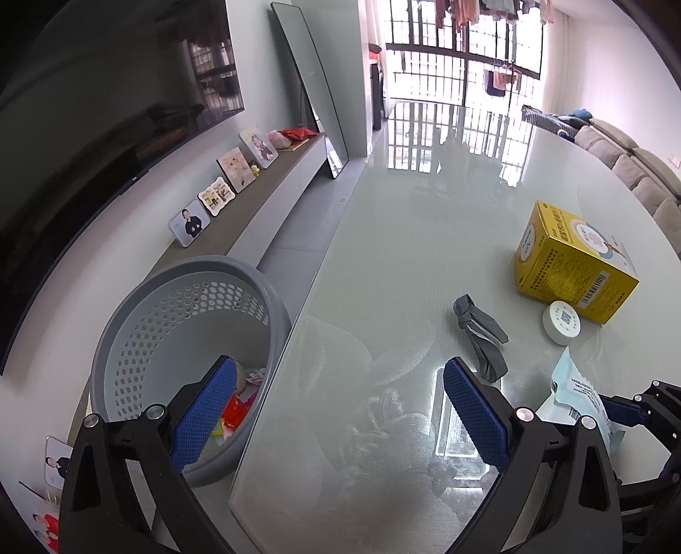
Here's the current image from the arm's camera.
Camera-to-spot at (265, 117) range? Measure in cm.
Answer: 133.3 centimeters
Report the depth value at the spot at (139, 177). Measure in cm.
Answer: 59.3 centimeters
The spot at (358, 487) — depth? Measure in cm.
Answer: 11.7 centimeters
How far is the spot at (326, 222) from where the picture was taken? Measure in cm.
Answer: 152.5 centimeters
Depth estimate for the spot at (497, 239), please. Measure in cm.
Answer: 24.4 centimeters
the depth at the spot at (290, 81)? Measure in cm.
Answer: 148.6 centimeters
